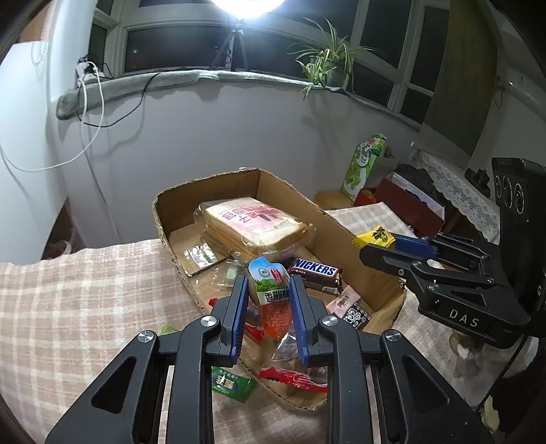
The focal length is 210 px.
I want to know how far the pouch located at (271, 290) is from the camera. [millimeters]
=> 106 millimeters.
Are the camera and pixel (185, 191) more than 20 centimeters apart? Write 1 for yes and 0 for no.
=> 1
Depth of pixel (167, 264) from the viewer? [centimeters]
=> 22.0 centimeters.
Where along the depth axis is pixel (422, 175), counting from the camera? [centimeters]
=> 85.6 centimeters.
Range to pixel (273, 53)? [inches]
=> 19.0 inches.
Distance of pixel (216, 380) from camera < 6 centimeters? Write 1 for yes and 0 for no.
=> 0
